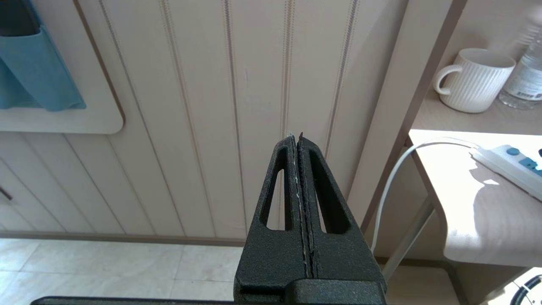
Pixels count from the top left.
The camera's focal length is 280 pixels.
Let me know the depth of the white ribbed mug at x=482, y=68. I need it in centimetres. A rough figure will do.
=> 50 cm
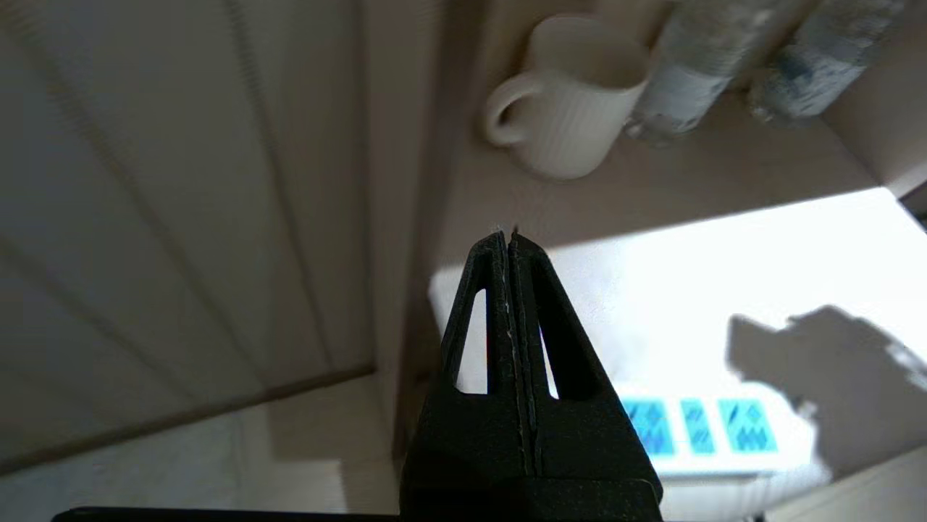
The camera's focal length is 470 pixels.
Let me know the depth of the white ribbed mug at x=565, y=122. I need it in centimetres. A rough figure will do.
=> 35 cm
